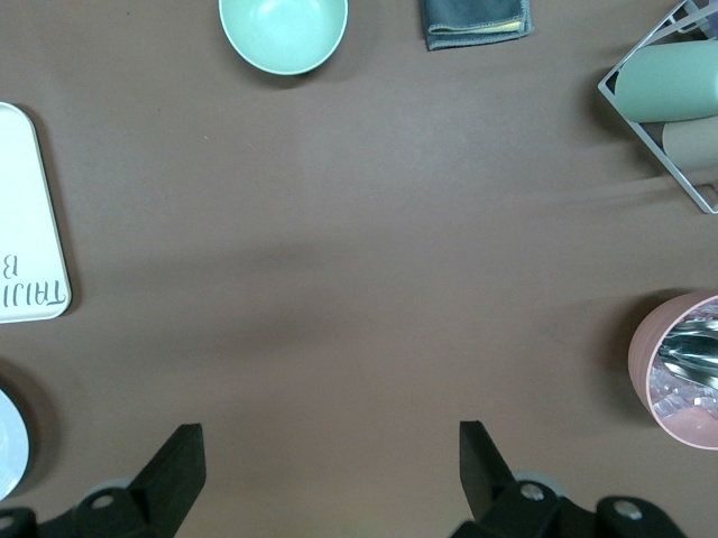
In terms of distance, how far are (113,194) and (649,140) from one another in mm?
660

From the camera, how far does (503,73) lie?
51.7 cm

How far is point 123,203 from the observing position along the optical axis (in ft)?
1.760

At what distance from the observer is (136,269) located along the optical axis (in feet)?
1.812

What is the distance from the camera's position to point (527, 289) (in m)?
0.566

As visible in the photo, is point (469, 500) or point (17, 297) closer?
point (469, 500)

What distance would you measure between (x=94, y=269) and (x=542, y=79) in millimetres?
605

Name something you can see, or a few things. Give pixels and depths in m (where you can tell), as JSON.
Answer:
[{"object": "beige bear tray", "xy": [28, 224], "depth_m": 0.536}, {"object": "pink cup", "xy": [678, 370], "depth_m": 0.560}, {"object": "plate", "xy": [9, 443]}]

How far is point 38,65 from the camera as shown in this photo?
505 mm

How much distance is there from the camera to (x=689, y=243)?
559 mm

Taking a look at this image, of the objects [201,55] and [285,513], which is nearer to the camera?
[201,55]

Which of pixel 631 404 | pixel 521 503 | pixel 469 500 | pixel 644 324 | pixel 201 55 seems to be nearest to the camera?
pixel 521 503

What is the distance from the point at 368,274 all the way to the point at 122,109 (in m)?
0.358

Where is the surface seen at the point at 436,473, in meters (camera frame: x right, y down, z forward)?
(0.107, 0.288, 0.613)

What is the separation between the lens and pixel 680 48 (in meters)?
0.420

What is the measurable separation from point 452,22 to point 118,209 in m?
0.462

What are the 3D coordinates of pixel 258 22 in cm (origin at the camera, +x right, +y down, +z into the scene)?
(-11.9, -28.6, 49.7)

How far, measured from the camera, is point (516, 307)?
571 mm
